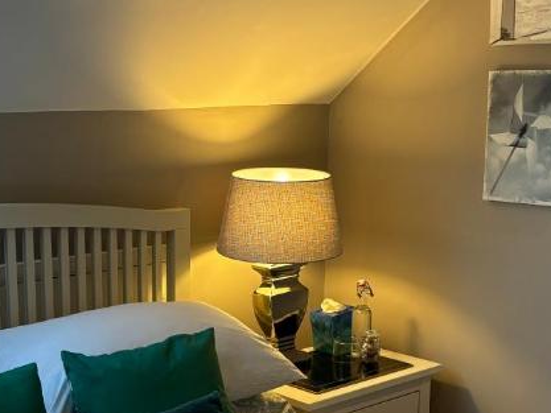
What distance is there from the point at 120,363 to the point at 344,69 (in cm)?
142

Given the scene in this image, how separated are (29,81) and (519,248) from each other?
1420 mm

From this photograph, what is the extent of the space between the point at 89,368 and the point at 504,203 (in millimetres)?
1361

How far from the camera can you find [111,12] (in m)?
2.51

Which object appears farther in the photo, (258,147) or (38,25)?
(258,147)

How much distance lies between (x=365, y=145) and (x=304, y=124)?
8.2 inches

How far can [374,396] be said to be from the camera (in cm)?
291

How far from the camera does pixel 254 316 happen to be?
3243mm

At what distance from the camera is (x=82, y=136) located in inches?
110

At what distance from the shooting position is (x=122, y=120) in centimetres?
289

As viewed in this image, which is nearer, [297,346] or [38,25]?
[38,25]

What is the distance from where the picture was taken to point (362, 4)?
9.77 feet

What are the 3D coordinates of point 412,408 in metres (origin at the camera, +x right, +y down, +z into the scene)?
(0.41, 0.60, 3.05)

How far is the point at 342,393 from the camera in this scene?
2.81 m

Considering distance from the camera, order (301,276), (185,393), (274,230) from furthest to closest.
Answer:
(301,276)
(274,230)
(185,393)

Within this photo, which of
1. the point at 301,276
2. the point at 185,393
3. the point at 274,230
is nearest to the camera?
the point at 185,393

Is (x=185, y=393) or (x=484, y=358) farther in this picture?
(x=484, y=358)

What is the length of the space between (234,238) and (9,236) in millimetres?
643

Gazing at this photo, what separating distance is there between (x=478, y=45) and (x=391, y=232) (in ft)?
2.11

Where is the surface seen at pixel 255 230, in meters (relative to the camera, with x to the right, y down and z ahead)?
(-0.06, 0.07, 2.88)

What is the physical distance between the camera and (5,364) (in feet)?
7.49

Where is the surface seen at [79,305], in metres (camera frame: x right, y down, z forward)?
(-0.52, 0.27, 2.75)

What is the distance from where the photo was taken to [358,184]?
3.36 metres
